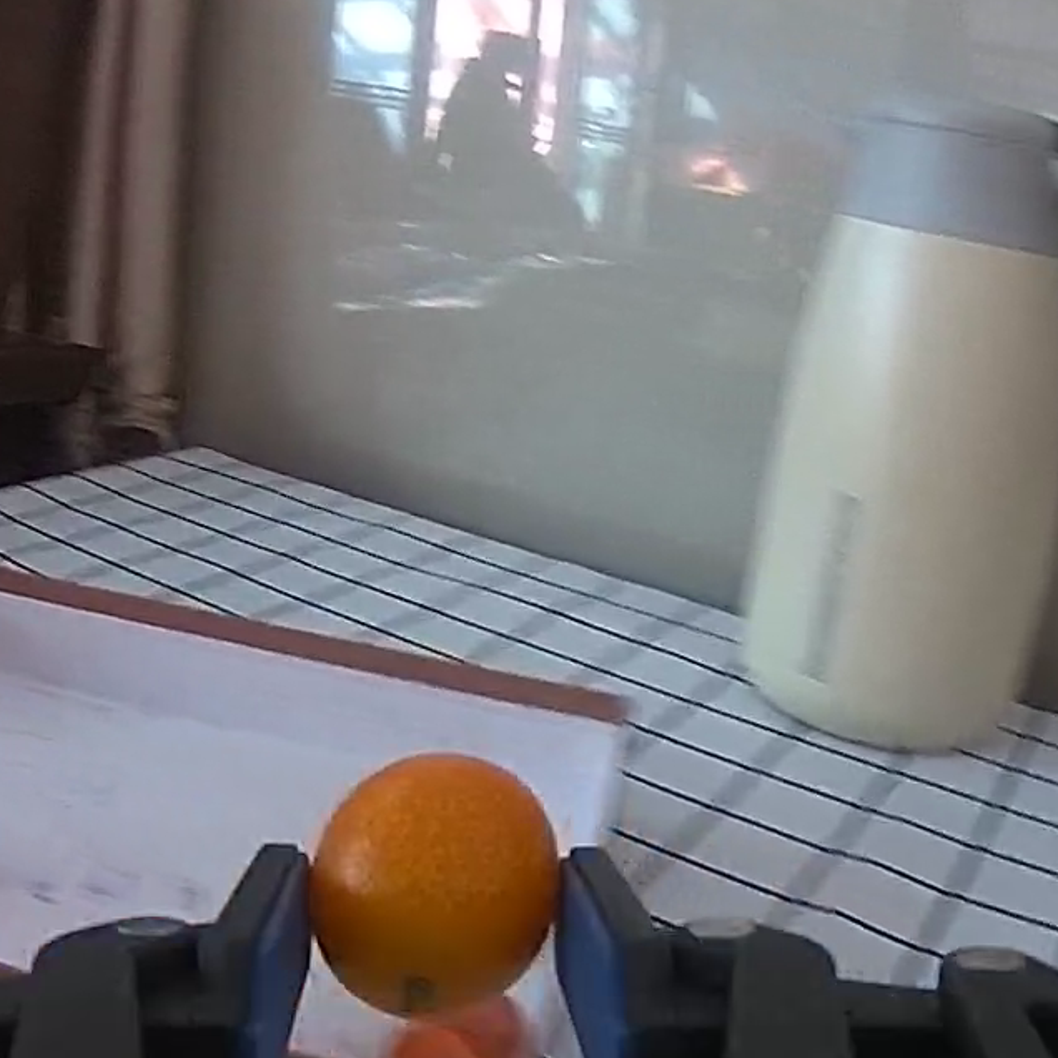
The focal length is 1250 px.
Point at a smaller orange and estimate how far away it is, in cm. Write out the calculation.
Position in the image: (436, 880)
Opposite edges: (435, 754), (435, 1013)
Size in pixels = 1013 − 754 = 259 px
Actual size ≈ 3.0 cm
Depth = focal length × actual size ÷ size in pixels = 1250 × 3.0 ÷ 259 = 14.5 cm
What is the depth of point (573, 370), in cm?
71.9
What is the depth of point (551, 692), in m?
0.433
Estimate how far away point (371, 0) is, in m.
0.743
